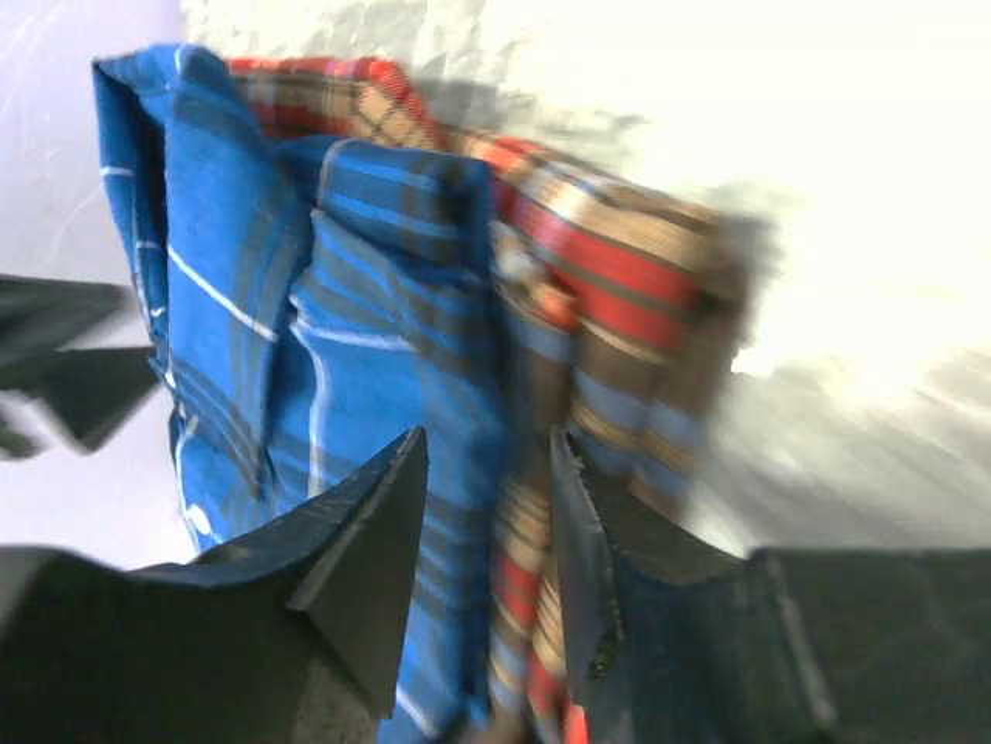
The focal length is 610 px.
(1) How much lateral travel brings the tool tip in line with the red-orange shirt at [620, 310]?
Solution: right 0.029 meters
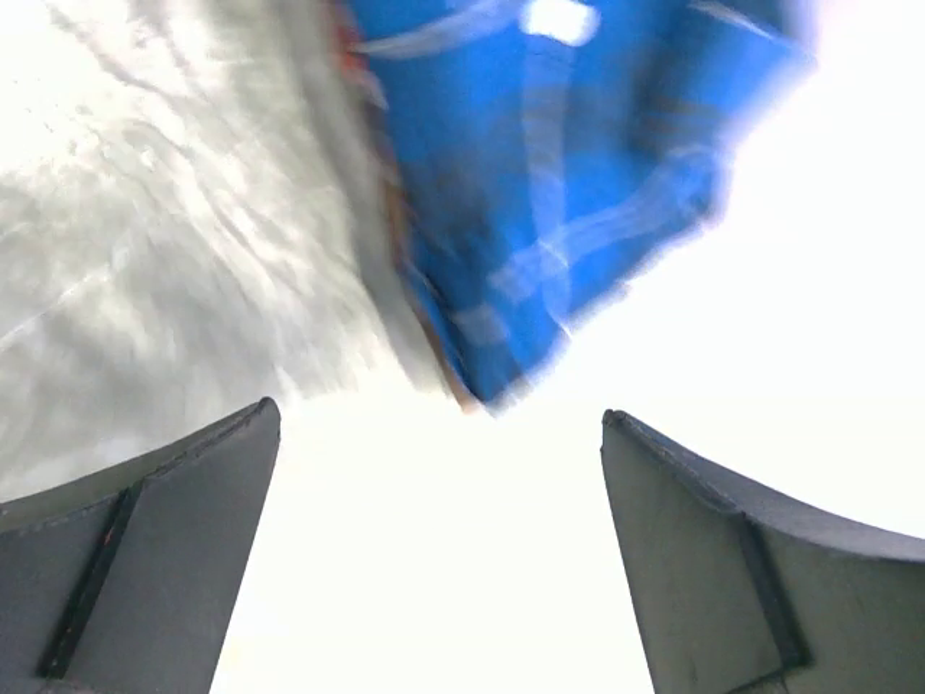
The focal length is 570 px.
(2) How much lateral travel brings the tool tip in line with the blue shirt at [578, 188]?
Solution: right 0.054 meters
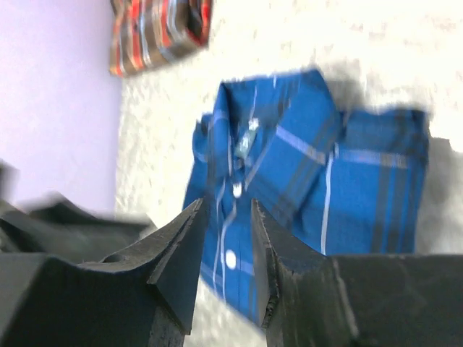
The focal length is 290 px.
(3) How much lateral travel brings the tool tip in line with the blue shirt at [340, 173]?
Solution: right 0.080 meters
